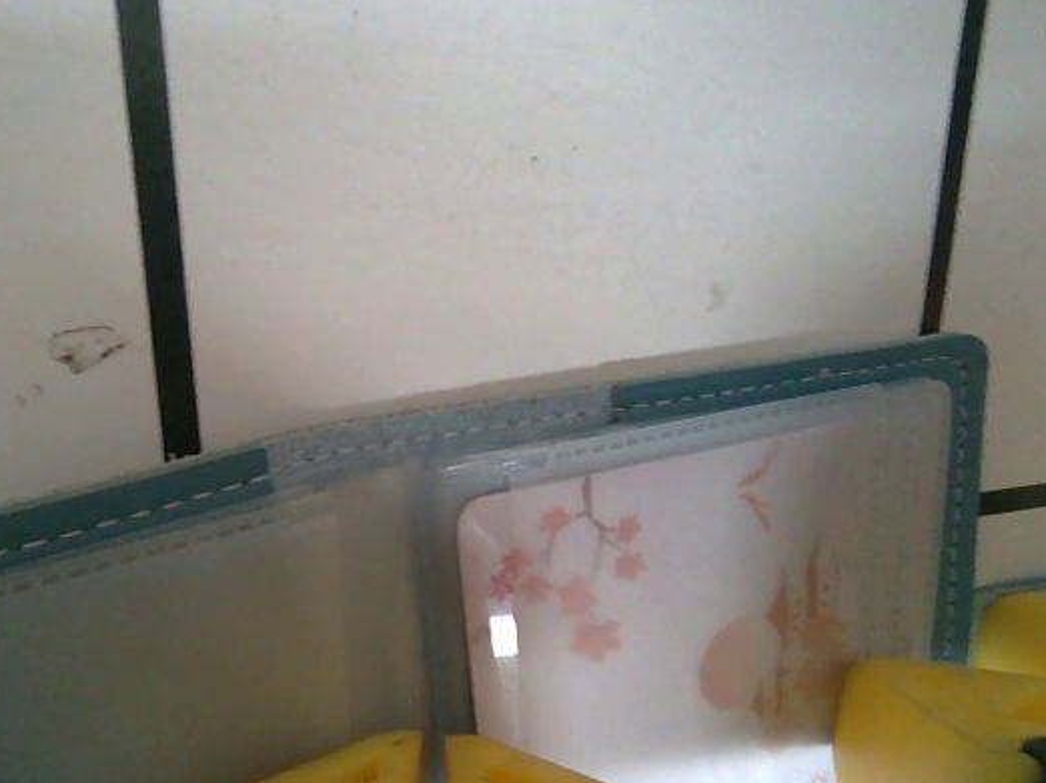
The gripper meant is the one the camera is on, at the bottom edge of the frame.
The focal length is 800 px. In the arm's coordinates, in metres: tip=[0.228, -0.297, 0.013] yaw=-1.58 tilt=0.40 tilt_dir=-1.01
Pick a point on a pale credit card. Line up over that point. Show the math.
Pale credit card: pixel (666, 601)
Going straight down, the gripper lands at: (432, 771)
Offset right in the picture ≈ 0.032 m
Offset up in the picture ≈ 0.017 m
Picture right, in the arm's axes = (cos(yaw), sin(yaw)) = (cos(-1.58), sin(-1.58)) = (-0.009, -1.000)
Picture up, in the arm's axes = (-sin(yaw), cos(yaw)) = (1.000, -0.009)
Move = offset right × picture right + offset up × picture up = 0.032 × (-0.009, -1.000) + 0.017 × (1.000, -0.009) = (0.017, -0.032) m
New position = tip + move = (0.228, -0.297) + (0.017, -0.032) = (0.245, -0.329) m
Distance to move = √(0.017² + (-0.032)²) = 0.036 m
Lined up to begin with (within 0.02 m)? 0.036 ≥ 0.02, so no
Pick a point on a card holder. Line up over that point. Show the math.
Card holder: pixel (7, 541)
Going straight down, the gripper lands at: (432, 771)
Offset right in the picture ≈ -0.041 m
Offset up in the picture ≈ 0.033 m
Picture right, in the arm's axes = (cos(yaw), sin(yaw)) = (cos(-1.58), sin(-1.58)) = (-0.009, -1.000)
Picture up, in the arm's axes = (-sin(yaw), cos(yaw)) = (1.000, -0.009)
Move = offset right × picture right + offset up × picture up = -0.041 × (-0.009, -1.000) + 0.033 × (1.000, -0.009) = (0.033, 0.041) m
New position = tip + move = (0.228, -0.297) + (0.033, 0.041) = (0.261, -0.256) m
Distance to move = √(0.033² + 0.041²) = 0.053 m
Lined up to begin with (within 0.02 m)? 0.053 ≥ 0.02, so no
